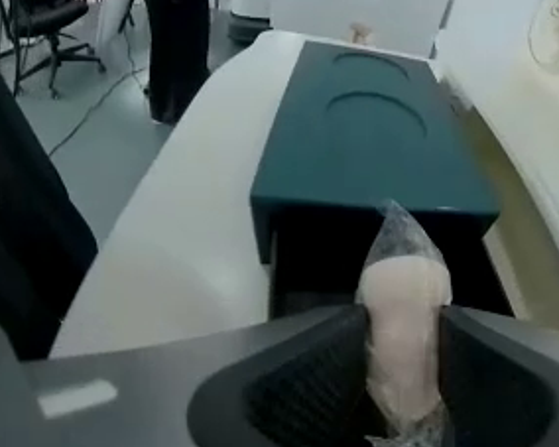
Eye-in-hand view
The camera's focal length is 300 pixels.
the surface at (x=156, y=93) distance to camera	1558 millimetres.
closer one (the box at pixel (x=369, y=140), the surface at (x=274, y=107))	The box at pixel (x=369, y=140).
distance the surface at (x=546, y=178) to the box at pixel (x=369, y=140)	134 millimetres.
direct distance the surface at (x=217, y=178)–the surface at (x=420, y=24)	954 millimetres.
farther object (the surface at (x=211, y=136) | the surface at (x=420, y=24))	The surface at (x=420, y=24).
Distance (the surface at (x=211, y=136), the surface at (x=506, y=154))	299 millimetres.
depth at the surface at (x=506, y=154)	177 millimetres.
